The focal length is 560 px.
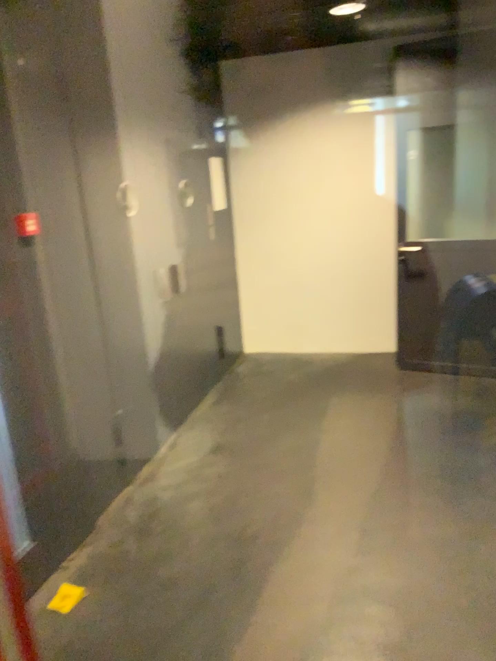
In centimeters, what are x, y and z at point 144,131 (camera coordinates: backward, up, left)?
(-348, 120, 64)

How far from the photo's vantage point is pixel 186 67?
4.22m

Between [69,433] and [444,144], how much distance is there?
3.47 meters

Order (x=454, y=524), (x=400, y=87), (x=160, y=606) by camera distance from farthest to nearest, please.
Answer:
(x=400, y=87)
(x=454, y=524)
(x=160, y=606)

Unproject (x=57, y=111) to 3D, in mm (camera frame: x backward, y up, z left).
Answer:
(-2596, 992, 888)

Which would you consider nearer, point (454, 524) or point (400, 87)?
point (454, 524)

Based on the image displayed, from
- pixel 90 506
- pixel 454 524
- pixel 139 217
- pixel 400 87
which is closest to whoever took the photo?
pixel 454 524

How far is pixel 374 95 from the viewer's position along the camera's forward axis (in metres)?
4.43

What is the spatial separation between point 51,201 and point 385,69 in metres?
3.01

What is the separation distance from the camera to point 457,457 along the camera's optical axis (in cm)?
306

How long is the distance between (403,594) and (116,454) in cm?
169

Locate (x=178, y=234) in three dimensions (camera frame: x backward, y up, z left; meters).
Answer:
(-4.15, 0.66, 0.51)

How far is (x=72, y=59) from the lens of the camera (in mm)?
2734

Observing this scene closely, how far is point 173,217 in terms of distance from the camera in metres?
4.00

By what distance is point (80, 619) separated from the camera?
2.17 metres

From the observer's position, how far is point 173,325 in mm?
3900

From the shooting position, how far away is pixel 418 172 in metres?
4.42

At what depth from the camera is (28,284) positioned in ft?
7.53

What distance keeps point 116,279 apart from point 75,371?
0.64 metres

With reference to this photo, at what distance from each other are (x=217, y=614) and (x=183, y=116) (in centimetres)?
340

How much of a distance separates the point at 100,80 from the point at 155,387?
1.81 metres

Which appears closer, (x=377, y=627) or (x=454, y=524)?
(x=377, y=627)

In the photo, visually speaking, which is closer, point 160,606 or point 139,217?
point 160,606
